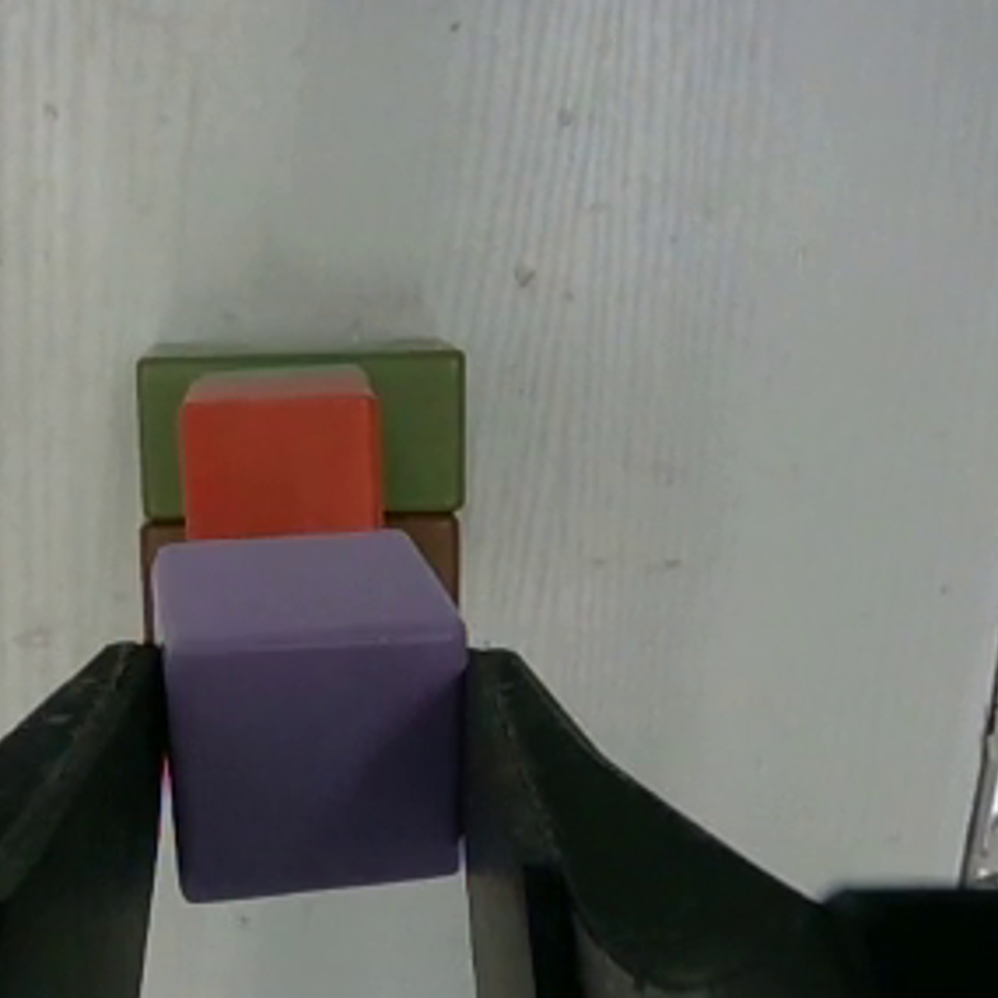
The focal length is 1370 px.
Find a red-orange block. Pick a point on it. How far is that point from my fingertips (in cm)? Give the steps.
Where the fingertips would meet: pixel (299, 748), depth ≈ 14.8 cm
Red-orange block: pixel (278, 442), depth ≈ 20.3 cm
Ahead = object depth - fingertip depth = 20.3 - 14.8 = 5.5 cm
Right of the fingertips ≈ -0.6 cm
Down from the fingertips ≈ -3.6 cm
Straight-line distance = sqrt(ahead^2 + right^2 + down^2) = sqrt(5.5^2 + (-0.6)^2 + (-3.6)^2) = 6.6 cm
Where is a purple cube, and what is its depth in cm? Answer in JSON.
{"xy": [320, 649], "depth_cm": 13.9}
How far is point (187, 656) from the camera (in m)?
0.138
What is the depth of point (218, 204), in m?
0.268
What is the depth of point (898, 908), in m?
0.035
